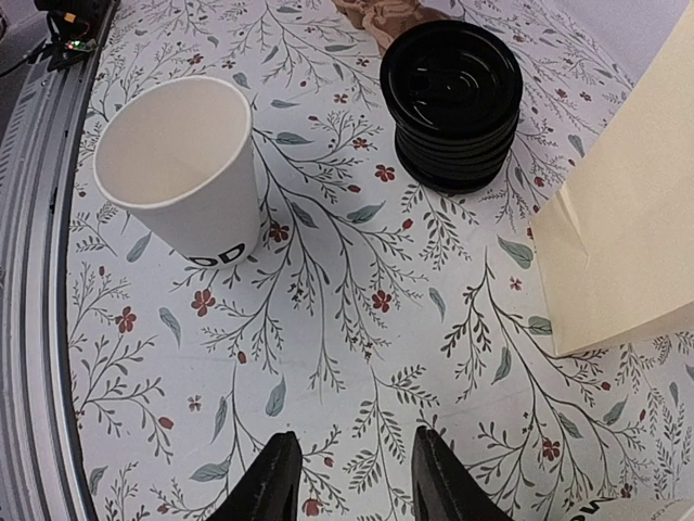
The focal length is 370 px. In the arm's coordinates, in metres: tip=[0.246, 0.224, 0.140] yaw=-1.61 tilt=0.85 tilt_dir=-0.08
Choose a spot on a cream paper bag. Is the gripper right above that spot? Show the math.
Cream paper bag: at (613, 233)
Going straight down, the gripper lands at: (343, 427)
Error right in the image ~ 0.154 m
Error up in the image ~ 0.090 m
Image right, in the arm's axes = (cos(yaw), sin(yaw)) = (cos(-1.61), sin(-1.61)) = (-0.039, -0.999)
Image up, in the arm's axes = (-sin(yaw), cos(yaw)) = (0.999, -0.039)
Move = error right * image right + error up * image up = 0.154 * (-0.039, -0.999) + 0.090 * (0.999, -0.039) = (0.084, -0.157) m
New position = tip + move = (0.246, 0.224) + (0.084, -0.157) = (0.330, 0.067) m
Length of the move = sqrt(0.084**2 + (-0.157)**2) = 0.178 m
Lined up (within 0.02 m)? 0.178 >= 0.02, so no
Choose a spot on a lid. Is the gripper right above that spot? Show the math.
Lid: at (451, 80)
Going straight down, the gripper lands at: (343, 427)
Error right in the image ~ 0.072 m
Error up in the image ~ 0.204 m
Image right, in the arm's axes = (cos(yaw), sin(yaw)) = (cos(-1.61), sin(-1.61)) = (-0.039, -0.999)
Image up, in the arm's axes = (-sin(yaw), cos(yaw)) = (0.999, -0.039)
Move = error right * image right + error up * image up = 0.072 * (-0.039, -0.999) + 0.204 * (0.999, -0.039) = (0.201, -0.080) m
New position = tip + move = (0.246, 0.224) + (0.201, -0.080) = (0.447, 0.144) m
Length of the move = sqrt(0.201**2 + (-0.080)**2) = 0.216 m
Lined up (within 0.02 m)? 0.216 >= 0.02, so no
